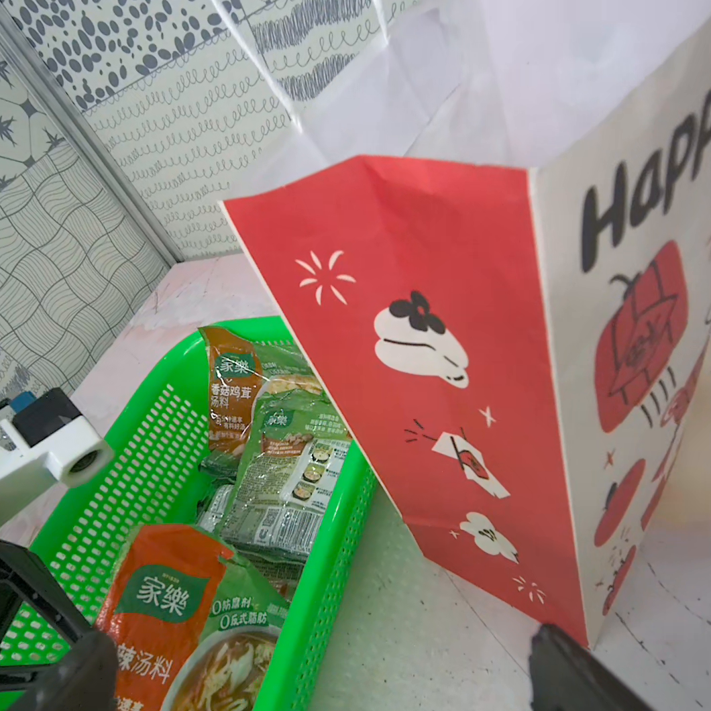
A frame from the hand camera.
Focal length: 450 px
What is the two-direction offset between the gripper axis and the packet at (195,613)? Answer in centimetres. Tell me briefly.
It's 6.5 centimetres to the left and 11.5 centimetres down.
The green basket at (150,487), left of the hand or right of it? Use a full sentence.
Compared with the jaws, the green basket at (150,487) is off to the left.
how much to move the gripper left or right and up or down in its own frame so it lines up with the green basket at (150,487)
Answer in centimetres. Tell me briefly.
It's 16.2 centimetres to the left and 18.0 centimetres down.
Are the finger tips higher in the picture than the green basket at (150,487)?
No.
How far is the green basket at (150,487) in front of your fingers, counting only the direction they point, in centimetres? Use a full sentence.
Counting only the direction the gripper points, the green basket at (150,487) is ahead of the jaw tips by 28.5 centimetres.
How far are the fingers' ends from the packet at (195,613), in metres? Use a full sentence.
The gap between the jaw tips and the packet at (195,613) is about 0.167 metres.
